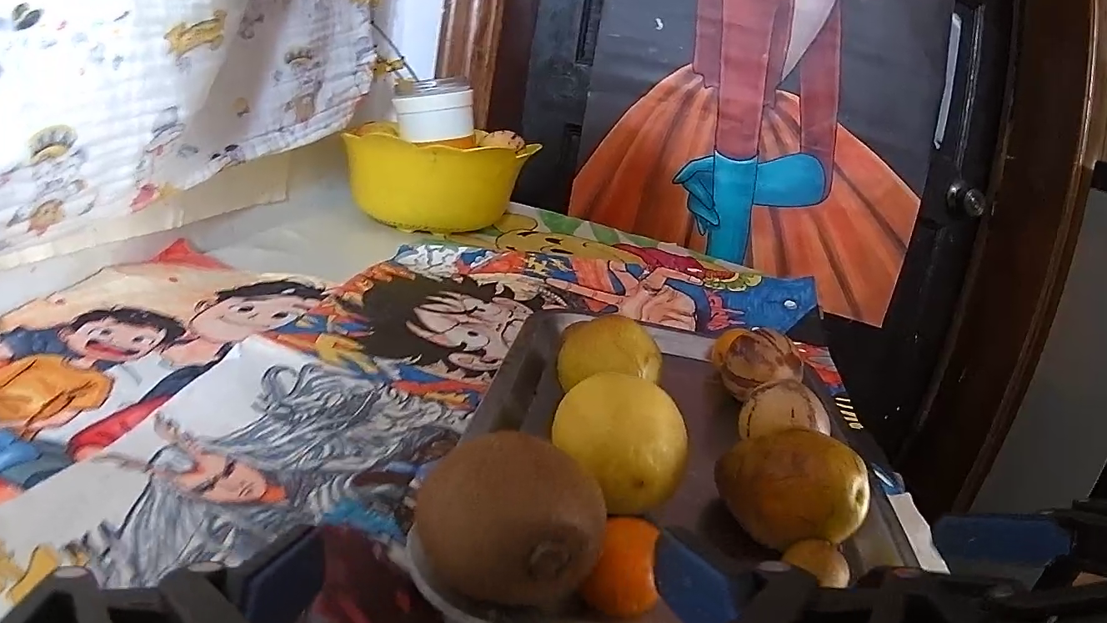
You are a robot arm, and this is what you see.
### For which would a laser rangefinder at the camera measure a longer light flight time: the orange skirt or the brown kiwi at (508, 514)?
The orange skirt.

### Imagine wiping the image blank with a sideways stroke beginning at the left border. Does the orange skirt vanish ahead of the centre point?
No.

### If the picture were flipped upside down, would the orange skirt be above the yellow lemon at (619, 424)?
No.

### If the robot must leave behind whichever item appears nearer the bottom of the photo, which of the brown kiwi or the orange skirt does it take?
The orange skirt.

### Cutting the print down the middle and keeping only the left piece, would you still have most of the orange skirt?
No.

